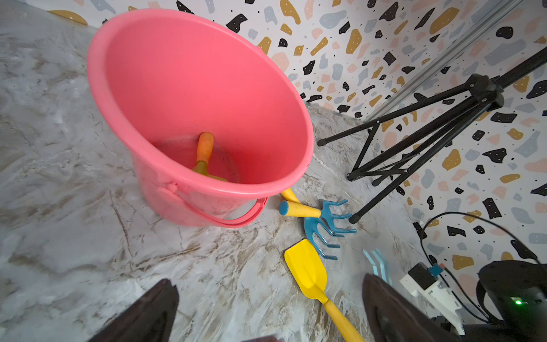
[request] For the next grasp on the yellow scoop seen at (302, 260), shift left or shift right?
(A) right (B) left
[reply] A
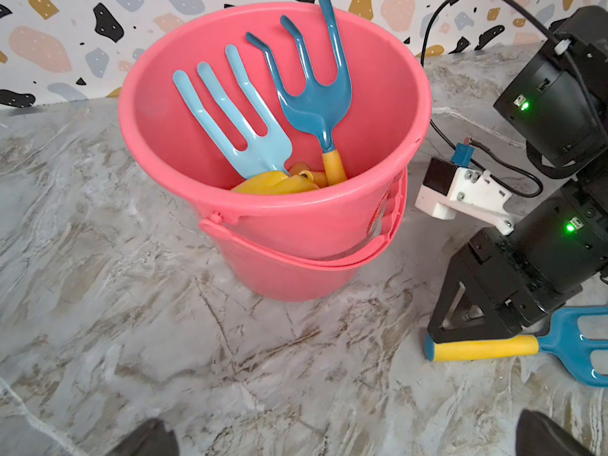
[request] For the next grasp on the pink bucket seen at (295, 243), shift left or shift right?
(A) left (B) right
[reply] A
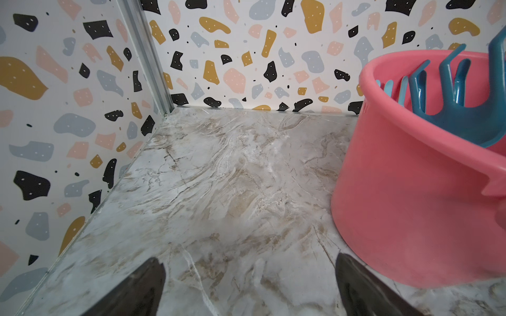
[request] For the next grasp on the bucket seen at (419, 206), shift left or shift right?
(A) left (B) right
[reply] B
